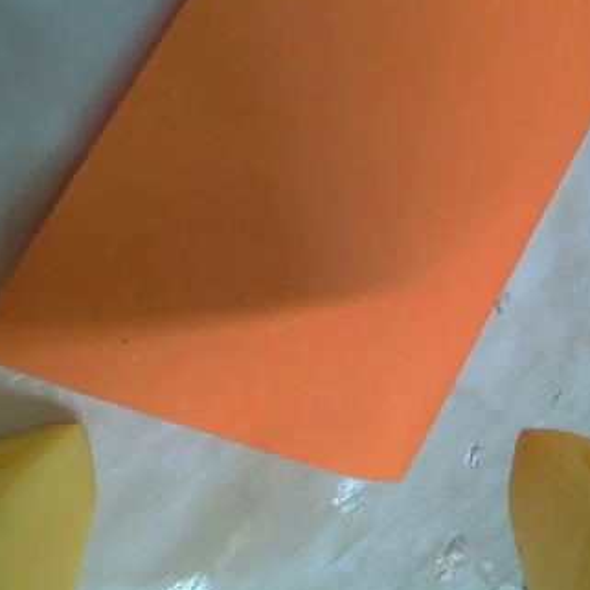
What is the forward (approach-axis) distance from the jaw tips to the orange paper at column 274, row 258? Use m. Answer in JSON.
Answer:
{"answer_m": 0.020}
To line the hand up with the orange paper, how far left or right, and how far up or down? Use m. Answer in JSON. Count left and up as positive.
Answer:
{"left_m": 0.004, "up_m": 0.018}
